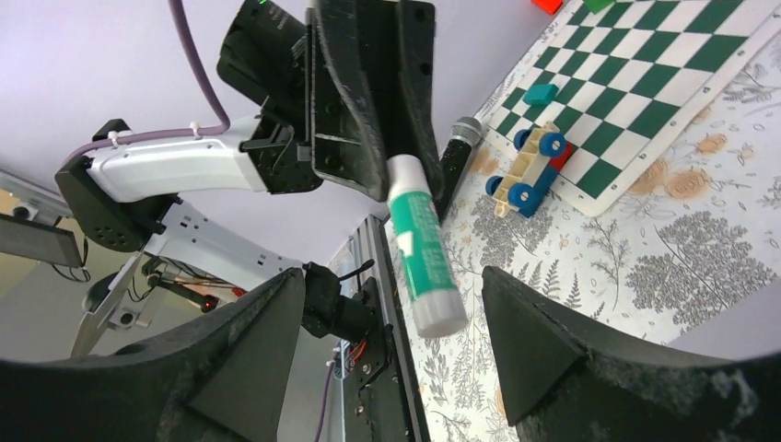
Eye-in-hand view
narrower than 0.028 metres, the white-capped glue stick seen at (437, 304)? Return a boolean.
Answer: true
